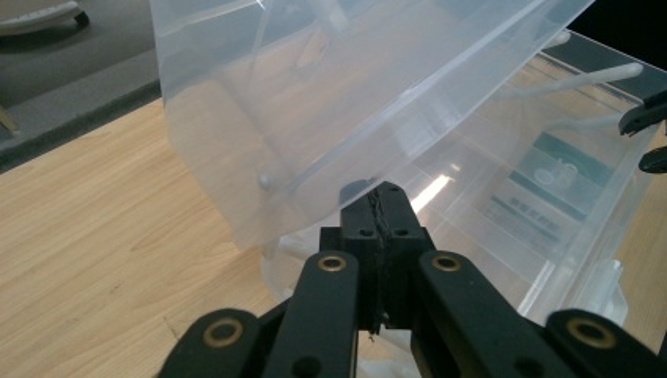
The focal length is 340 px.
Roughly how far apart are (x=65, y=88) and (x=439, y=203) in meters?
1.517

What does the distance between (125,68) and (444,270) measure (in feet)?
5.401

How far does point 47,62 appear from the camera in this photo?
136.4cm

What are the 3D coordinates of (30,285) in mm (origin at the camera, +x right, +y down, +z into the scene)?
(-280, 89, 313)

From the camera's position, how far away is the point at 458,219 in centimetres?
36.8

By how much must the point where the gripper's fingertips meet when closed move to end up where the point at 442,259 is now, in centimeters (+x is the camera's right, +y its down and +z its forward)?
(1.4, 0.8, -3.9)

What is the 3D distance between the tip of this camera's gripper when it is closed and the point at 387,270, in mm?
34

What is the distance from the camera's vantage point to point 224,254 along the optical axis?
1.117ft

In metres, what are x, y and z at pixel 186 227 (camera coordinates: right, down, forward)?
(-0.154, 0.040, 0.355)

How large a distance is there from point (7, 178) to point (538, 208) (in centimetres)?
59.6

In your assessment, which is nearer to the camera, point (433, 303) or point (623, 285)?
point (433, 303)

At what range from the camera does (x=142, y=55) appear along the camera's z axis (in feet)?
4.683

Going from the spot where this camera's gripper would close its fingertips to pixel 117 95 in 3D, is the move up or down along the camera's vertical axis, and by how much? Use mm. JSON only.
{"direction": "up", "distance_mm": 365}

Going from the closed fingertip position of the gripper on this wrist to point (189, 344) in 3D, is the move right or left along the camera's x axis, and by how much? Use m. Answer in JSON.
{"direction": "left", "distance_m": 0.033}

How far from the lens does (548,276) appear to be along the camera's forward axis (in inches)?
13.53

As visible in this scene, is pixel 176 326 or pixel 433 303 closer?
pixel 433 303

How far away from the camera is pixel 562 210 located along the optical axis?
15.05 inches

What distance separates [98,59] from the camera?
1391mm

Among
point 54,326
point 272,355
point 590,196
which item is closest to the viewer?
point 272,355

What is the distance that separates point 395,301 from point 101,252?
35.2 cm

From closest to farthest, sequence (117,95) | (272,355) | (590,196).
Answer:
(272,355)
(590,196)
(117,95)

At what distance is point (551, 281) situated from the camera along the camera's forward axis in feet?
1.119

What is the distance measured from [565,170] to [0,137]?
1609mm

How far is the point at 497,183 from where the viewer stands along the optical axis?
0.395 metres

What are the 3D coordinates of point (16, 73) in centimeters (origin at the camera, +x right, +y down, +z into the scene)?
(-123.0, -45.0, 131.6)

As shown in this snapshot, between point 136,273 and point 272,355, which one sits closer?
point 272,355
